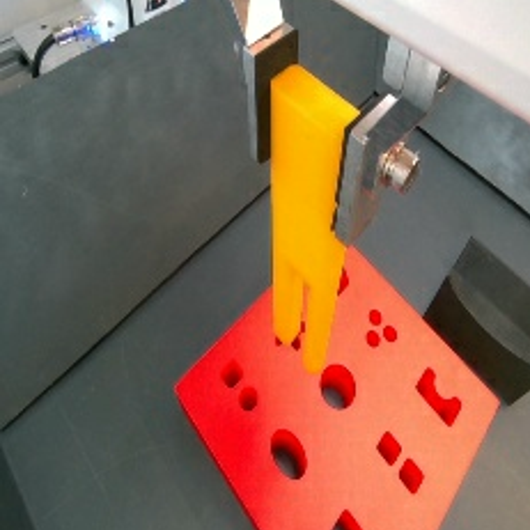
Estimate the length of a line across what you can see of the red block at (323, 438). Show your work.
True size ≈ 23.0 cm
Edge pixels: (248, 510), (435, 334)
Size in the image = √((435 - 248)² + (510 - 334)²) = 257 px
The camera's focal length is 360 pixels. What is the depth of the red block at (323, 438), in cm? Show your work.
Depth = focal length × true size / size in the image = 360 × 23.0 / 257 = 32.2 cm
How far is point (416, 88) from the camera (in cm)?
10.7
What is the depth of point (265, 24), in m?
0.136
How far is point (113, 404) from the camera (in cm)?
37.7
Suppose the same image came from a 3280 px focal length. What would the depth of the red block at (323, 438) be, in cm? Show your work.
Depth = focal length × true size / size in the image = 3280 × 23.0 / 257 = 293.5 cm
